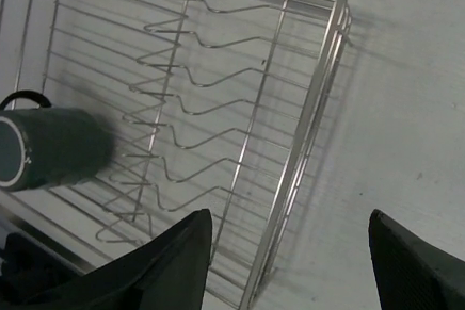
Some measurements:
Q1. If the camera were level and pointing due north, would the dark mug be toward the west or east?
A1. west

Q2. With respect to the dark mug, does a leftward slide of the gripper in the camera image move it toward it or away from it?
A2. toward it

